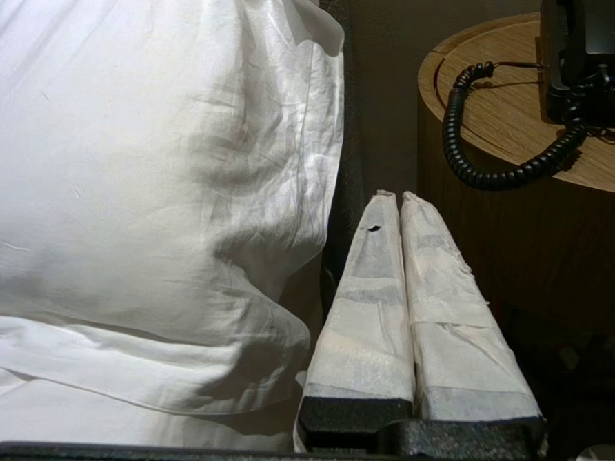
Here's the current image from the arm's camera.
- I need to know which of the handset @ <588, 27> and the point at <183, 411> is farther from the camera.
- The handset @ <588, 27>.
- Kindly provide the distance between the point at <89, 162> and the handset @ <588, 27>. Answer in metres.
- 0.402 metres.
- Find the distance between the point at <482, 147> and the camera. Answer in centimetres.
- 35.8 centimetres.
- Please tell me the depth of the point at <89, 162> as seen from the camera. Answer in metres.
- 0.298 metres.
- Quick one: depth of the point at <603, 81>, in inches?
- 13.3 inches.
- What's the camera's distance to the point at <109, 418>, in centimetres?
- 26.0 centimetres.
